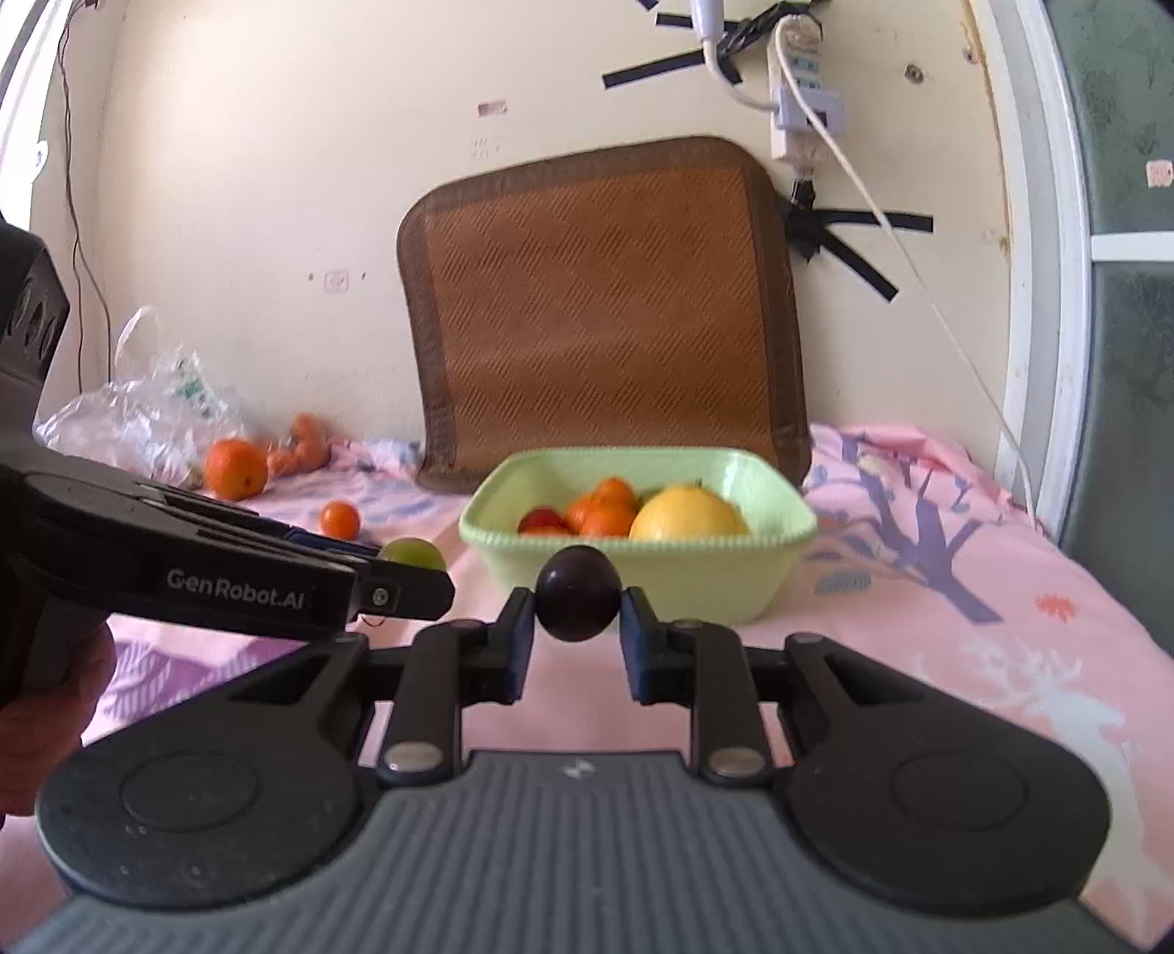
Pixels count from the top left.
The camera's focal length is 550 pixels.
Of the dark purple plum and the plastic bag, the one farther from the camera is the plastic bag.
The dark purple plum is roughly 24 mm across.
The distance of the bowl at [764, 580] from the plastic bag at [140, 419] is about 673 mm.
